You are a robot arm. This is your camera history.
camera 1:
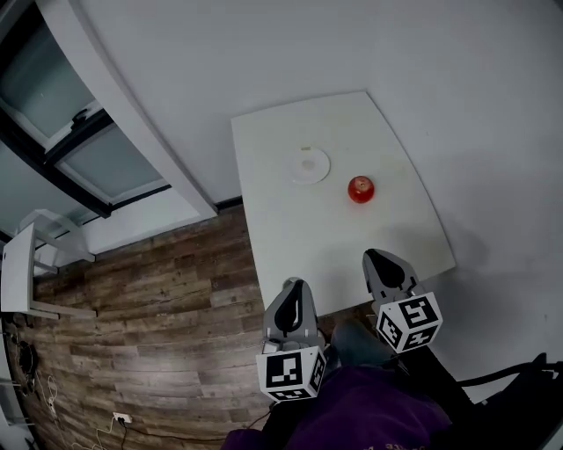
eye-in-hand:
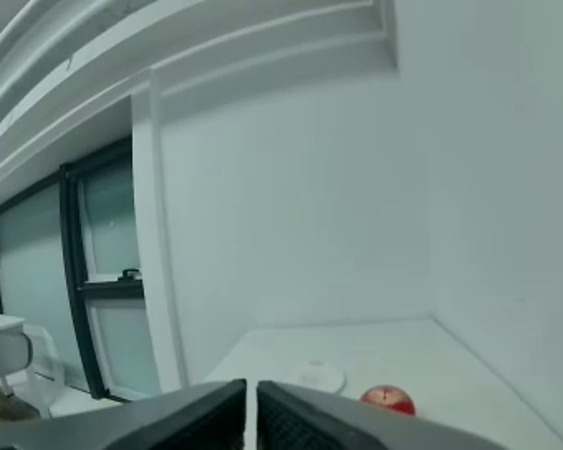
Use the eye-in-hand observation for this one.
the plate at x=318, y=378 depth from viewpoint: 45.4 cm
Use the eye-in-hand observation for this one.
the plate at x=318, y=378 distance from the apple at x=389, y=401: 21.2 cm
